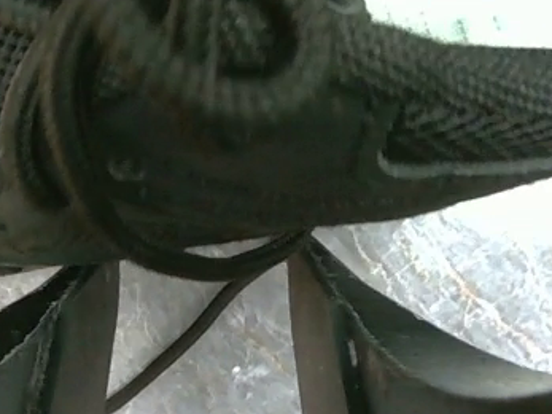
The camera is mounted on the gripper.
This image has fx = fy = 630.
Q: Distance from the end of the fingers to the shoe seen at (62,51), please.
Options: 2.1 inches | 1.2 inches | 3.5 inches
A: 3.5 inches
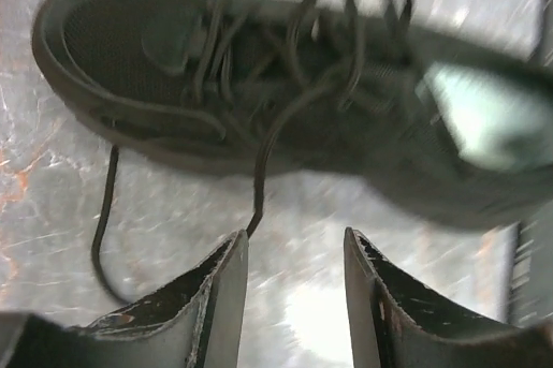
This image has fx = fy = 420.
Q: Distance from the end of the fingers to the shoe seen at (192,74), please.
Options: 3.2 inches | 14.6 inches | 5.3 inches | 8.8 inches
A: 3.2 inches
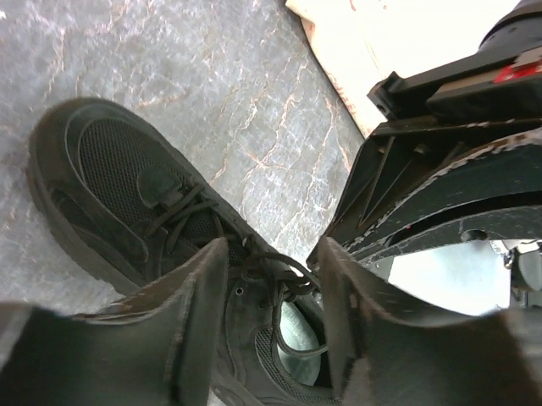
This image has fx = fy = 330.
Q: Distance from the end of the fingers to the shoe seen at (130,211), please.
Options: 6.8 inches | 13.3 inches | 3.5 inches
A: 3.5 inches
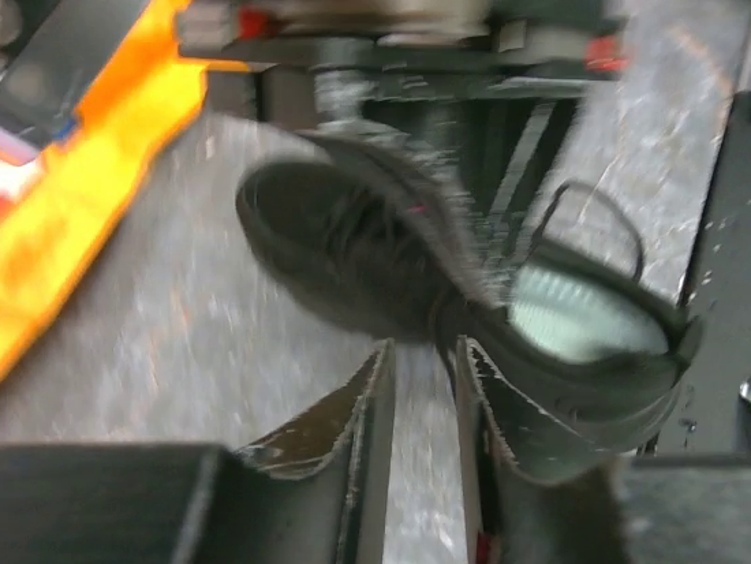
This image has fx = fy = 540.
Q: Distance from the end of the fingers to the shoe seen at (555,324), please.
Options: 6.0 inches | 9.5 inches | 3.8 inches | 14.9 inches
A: 6.0 inches
